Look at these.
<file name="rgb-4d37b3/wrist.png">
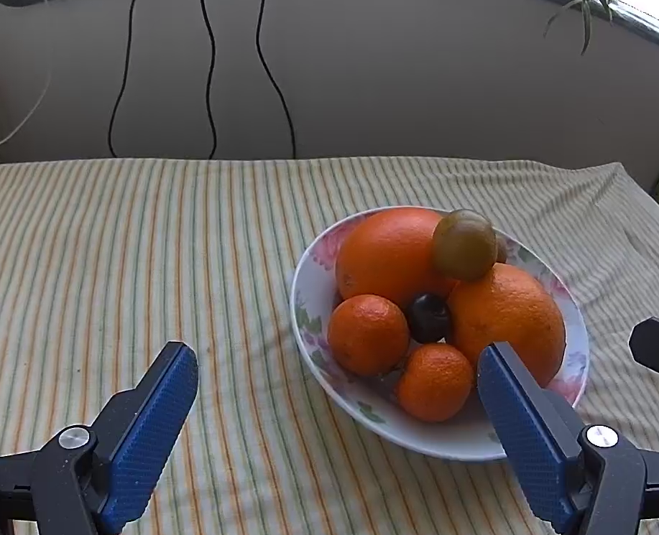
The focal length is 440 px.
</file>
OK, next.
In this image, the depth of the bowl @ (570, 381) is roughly 21.4 centimeters.
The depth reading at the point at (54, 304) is 23.6 centimeters.
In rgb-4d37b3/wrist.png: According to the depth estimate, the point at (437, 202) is 36.4 centimeters from the camera.
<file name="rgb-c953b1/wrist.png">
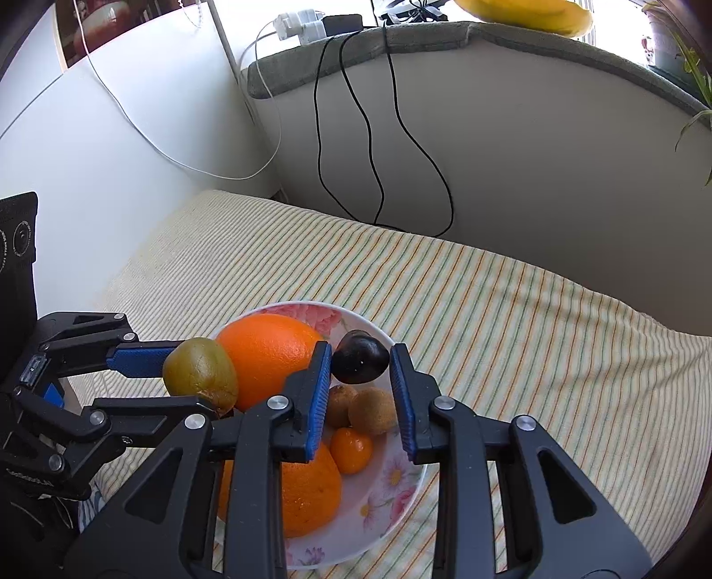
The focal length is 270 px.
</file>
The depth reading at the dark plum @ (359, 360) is 11.1 centimeters.
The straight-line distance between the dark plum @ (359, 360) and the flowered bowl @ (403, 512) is 8.1 centimeters.
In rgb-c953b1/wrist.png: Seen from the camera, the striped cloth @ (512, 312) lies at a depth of 18.2 centimeters.
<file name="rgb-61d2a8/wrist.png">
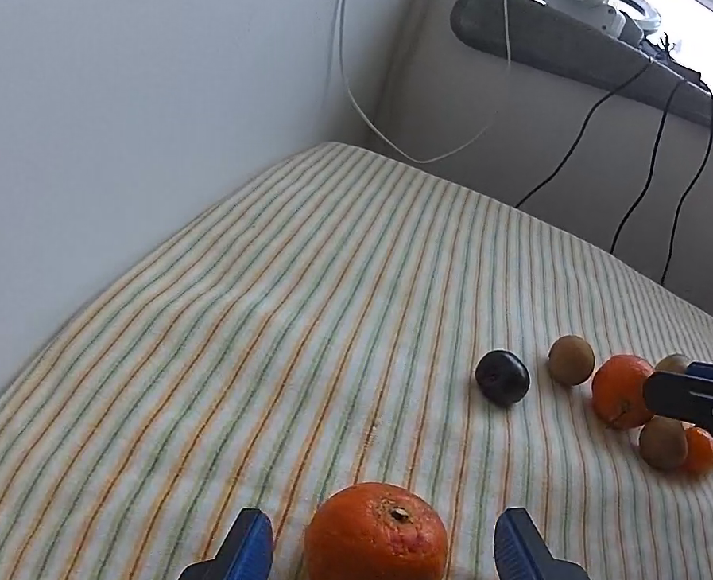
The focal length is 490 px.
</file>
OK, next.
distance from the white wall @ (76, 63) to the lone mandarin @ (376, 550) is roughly 18.3 centimeters
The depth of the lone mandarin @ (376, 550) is 10.5 centimeters.
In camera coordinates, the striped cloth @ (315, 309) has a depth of 22.9 centimeters.
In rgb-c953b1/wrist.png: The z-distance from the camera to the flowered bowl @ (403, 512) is 9.4 centimeters.
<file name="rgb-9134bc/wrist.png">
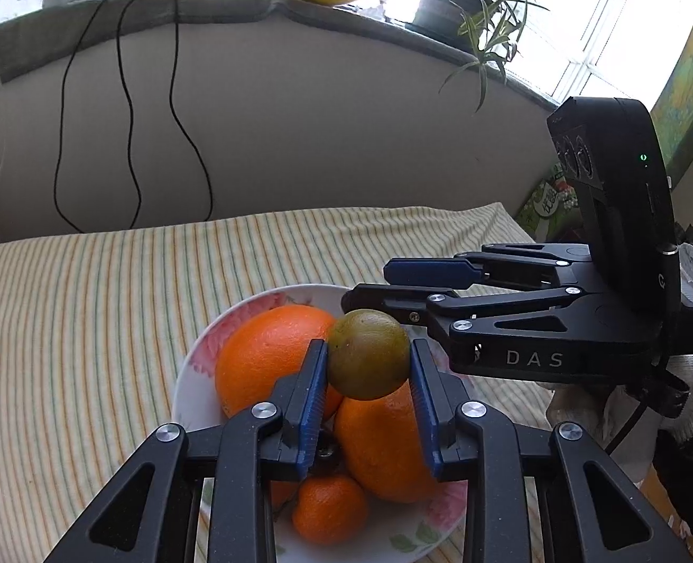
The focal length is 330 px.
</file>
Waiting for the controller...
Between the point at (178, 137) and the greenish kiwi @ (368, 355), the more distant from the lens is the point at (178, 137).
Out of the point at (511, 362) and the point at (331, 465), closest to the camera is the point at (511, 362).
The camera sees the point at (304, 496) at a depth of 11.9 centimeters.
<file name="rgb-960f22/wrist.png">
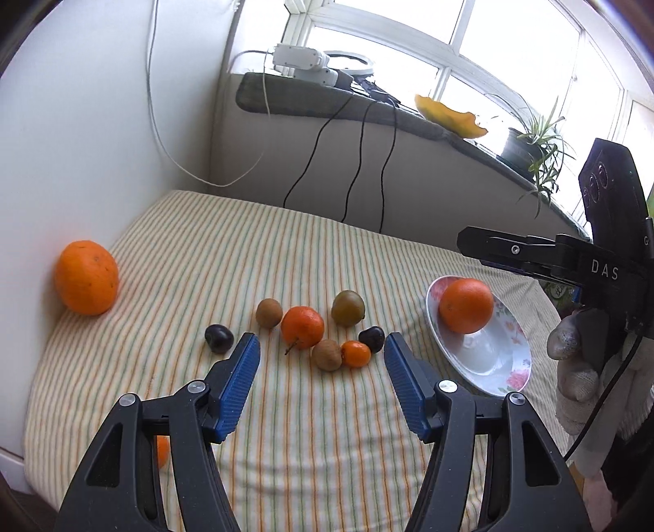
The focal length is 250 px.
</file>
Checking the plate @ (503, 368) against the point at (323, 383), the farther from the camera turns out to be the plate @ (503, 368).
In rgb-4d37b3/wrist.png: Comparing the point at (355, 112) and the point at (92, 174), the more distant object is the point at (355, 112).
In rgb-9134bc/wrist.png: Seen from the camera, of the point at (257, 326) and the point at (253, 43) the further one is the point at (253, 43).
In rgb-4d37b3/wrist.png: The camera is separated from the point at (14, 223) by 27.0 centimeters.
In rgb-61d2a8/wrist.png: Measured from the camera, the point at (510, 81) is 49.4 centimeters away.
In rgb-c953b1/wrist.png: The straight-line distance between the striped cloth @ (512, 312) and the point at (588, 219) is 22.6 centimeters.
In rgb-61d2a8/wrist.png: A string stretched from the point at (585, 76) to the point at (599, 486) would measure 45.7 centimeters.
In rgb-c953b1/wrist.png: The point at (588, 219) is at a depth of 25.6 centimeters.
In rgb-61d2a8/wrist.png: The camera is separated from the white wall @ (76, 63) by 14.0 centimeters.
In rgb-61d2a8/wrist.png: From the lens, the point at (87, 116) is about 15.8 centimeters away.
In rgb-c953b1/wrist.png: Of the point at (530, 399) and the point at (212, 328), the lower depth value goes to the point at (530, 399).
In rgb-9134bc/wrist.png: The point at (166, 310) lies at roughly 20.4 centimeters from the camera.
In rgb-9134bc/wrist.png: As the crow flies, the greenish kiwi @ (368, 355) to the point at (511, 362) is 5.0 centimeters.
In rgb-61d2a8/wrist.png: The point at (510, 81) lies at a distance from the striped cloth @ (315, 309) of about 40.8 centimeters.
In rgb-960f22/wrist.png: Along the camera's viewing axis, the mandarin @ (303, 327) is 20.2 centimeters out.
